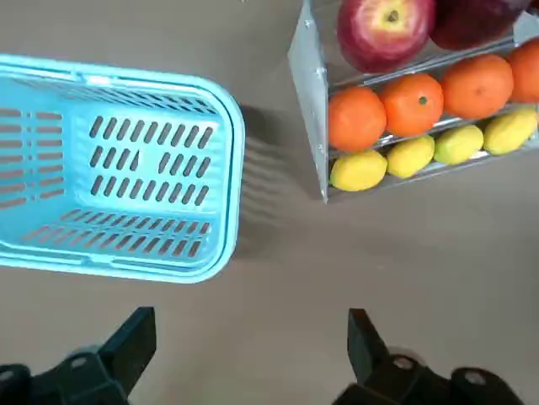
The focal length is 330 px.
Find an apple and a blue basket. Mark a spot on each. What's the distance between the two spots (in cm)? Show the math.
Apple: pixel (381, 33), depth ≈ 26.1 cm
Blue basket: pixel (122, 159), depth ≈ 53.2 cm
Difference across the image ≈ 33.7 cm
Depth difference = 53.2 − 26.1 = 27.1 cm
Straight-line distance = √(difference across the image² + depth difference²) = √(33.7² + 27.1²) = 43.2 cm
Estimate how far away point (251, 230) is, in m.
0.560
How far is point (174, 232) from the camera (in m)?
0.483
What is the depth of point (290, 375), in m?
0.627
